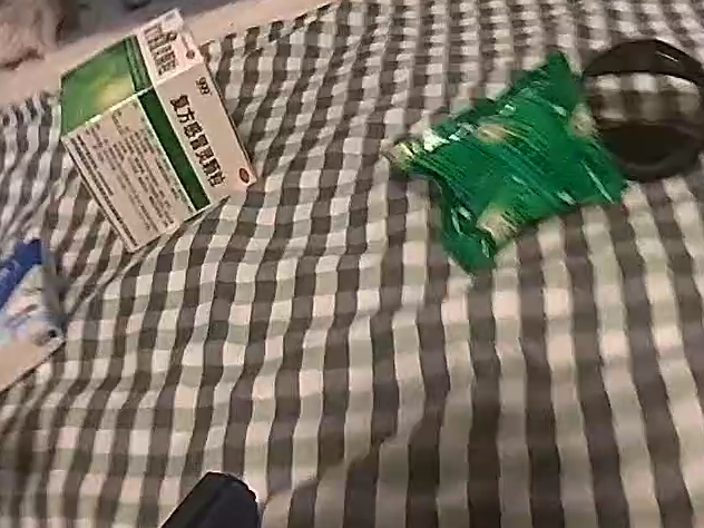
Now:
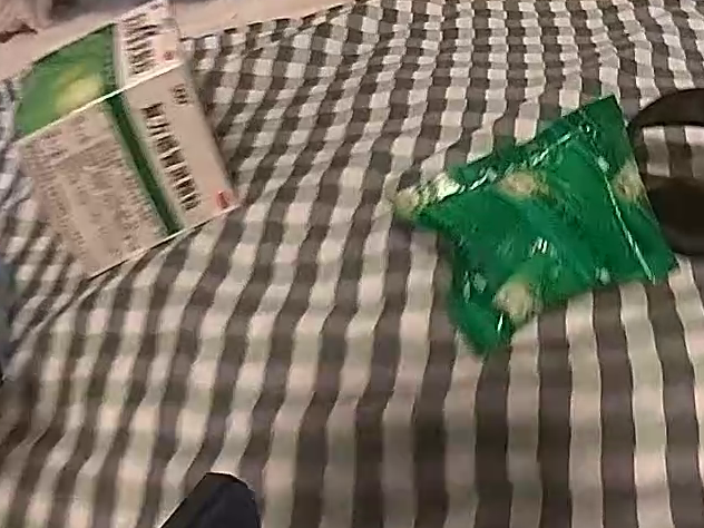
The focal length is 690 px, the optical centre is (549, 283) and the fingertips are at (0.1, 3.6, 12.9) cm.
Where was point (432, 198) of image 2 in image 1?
[421, 150]
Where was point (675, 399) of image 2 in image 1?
[631, 290]
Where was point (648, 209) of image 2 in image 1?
[601, 144]
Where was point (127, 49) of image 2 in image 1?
[151, 54]
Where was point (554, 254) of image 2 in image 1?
[525, 185]
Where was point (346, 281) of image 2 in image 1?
[355, 227]
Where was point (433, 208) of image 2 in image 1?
[423, 159]
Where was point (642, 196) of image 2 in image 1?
[594, 133]
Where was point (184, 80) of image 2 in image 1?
[205, 74]
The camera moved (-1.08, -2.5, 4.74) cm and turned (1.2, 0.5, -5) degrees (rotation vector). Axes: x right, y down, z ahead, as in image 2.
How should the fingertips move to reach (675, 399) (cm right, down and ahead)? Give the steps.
Match in image 1: (631, 290)
Lens distortion: small
With the camera's turn undone = (631, 290) rotated by (-1.2, -0.5, 5) degrees = (623, 311)
Parallax in y = 311 - 399 = -88 px
Pixels from centre = 311 - 283 = 28 px
Depth = (focal length * move down - pixels from centre * move ahead) / parallax = (690 * (-2.5) - 28 * 4.74) / (-88) = (-1725 - 132.72) / (-88) = -1857.72 / (-88) = 21.1 cm
Right of the camera = (x - centre x) * depth / focal length = (675 - 549) * 21.1 / 690 = 3.9 cm
Down from the camera = (y - centre y) * depth / focal length = (399 - 283) * 21.1 / 690 = 3.5 cm
Offset = (right, down, depth) - fingertips = (3.9, 3.5, 21.1) - (0.1, 3.6, 12.9) = (3.8, -0.1, 8.2) cm
If I closed now, would that point be between the fingertips? no
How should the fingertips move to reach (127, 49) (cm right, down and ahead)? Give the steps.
Match in image 1: (151, 54)
Lens distortion: too large to triangulate
Estimated depth: about 23.1 cm
Right of the camera: about -17.2 cm
Down from the camera: about -9.5 cm
Offset = (right, down, depth) - fingertips = (-17.2, -9.5, 23.1) - (0.1, 3.6, 12.9) = (-17.3, -13.1, 10.2) cm
If I closed now, would that point be between the fingertips? no
